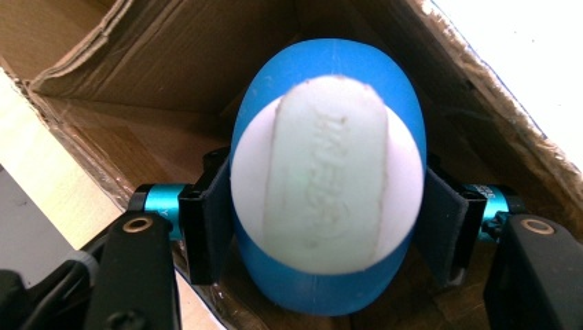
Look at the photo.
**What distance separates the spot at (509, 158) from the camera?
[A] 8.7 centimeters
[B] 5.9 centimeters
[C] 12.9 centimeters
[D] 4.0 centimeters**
A

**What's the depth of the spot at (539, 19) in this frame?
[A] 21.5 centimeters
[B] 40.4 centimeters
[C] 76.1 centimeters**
A

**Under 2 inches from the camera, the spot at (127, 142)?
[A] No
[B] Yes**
A

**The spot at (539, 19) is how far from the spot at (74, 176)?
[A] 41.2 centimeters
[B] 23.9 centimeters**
A

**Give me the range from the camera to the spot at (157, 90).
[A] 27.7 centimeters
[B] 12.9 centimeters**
B

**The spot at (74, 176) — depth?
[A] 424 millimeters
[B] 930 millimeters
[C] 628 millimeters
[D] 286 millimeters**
D

